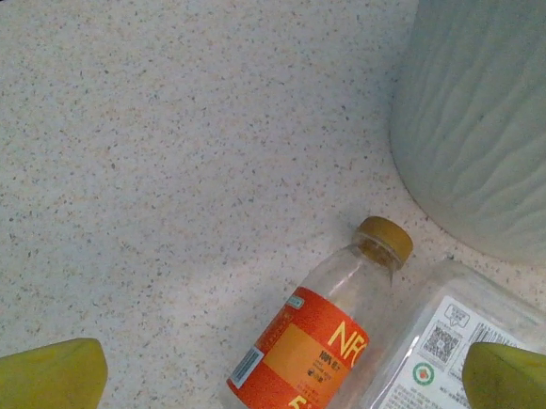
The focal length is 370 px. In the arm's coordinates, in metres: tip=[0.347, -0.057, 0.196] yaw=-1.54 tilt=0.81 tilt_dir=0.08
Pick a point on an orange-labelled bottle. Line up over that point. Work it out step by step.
Orange-labelled bottle: at (320, 353)
Spot straight below the gripper: (295, 355)
Gap right in the picture ≈ 0.014 m
Gap up in the picture ≈ 0.002 m
Picture right, in the arm's axes = (cos(yaw), sin(yaw)) = (cos(-1.54), sin(-1.54)) = (0.031, -1.000)
Picture up, in the arm's axes = (-sin(yaw), cos(yaw)) = (1.000, 0.031)
Move = gap right × picture right + gap up × picture up = 0.014 × (0.031, -1.000) + 0.002 × (1.000, 0.031) = (0.002, -0.014) m
Target = tip + move = (0.347, -0.057) + (0.002, -0.014) = (0.349, -0.071) m
Length of the move = √(0.002² + (-0.014)²) = 0.014 m
Already lined up (within 0.02 m)? 0.014 < 0.02, so yes
